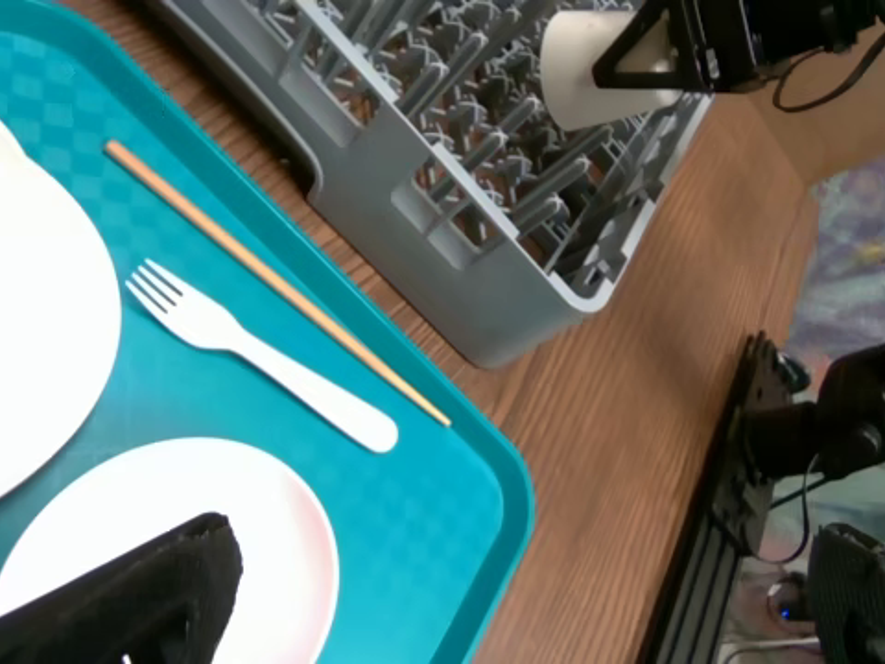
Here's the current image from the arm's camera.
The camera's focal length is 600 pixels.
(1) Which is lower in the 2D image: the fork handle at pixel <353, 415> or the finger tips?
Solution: the finger tips
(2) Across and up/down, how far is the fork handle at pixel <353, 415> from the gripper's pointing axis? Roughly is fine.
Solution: 98 millimetres left and 119 millimetres down
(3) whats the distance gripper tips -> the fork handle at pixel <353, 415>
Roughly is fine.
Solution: 264 millimetres
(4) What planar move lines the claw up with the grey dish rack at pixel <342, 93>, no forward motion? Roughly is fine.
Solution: 99 millimetres left and 47 millimetres up
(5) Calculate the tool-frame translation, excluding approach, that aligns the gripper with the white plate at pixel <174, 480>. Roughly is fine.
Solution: 151 millimetres left and 97 millimetres down
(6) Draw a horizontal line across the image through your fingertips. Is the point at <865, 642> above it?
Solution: no
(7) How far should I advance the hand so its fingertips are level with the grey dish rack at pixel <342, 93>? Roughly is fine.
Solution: 276 millimetres
